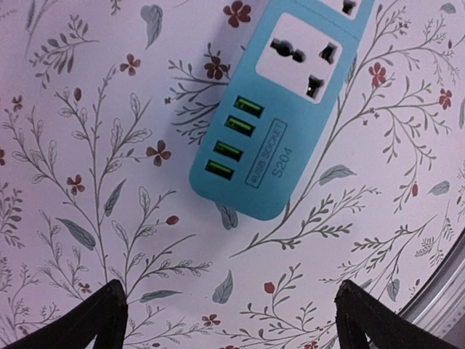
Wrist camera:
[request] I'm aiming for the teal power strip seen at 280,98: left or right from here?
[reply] right
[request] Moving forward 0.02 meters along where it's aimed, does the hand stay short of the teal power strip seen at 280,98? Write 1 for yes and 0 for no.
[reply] 1
